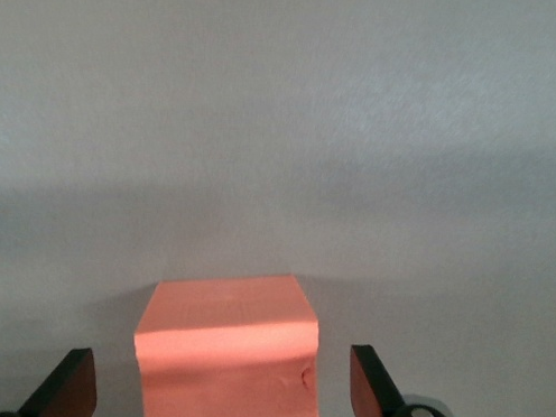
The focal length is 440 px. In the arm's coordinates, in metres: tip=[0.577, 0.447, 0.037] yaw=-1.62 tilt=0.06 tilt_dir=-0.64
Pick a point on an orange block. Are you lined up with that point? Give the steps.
Orange block: pixel (226, 369)
Spot straight below the gripper: (222, 354)
Offset right in the image ≈ 0.002 m
Offset up in the image ≈ 0.004 m
Image right, in the arm's axes = (cos(yaw), sin(yaw)) = (cos(-1.62), sin(-1.62)) = (-0.049, -0.999)
Image up, in the arm's axes = (-sin(yaw), cos(yaw)) = (0.999, -0.049)
Move = offset right × image right + offset up × image up = 0.002 × (-0.049, -0.999) + 0.004 × (0.999, -0.049) = (0.004, -0.002) m
Target = tip + move = (0.577, 0.447) + (0.004, -0.002) = (0.581, 0.445) m
Length of the move = √(0.004² + (-0.002)²) = 0.004 m
Lined up (within 0.02 m)? 0.004 < 0.02, so yes
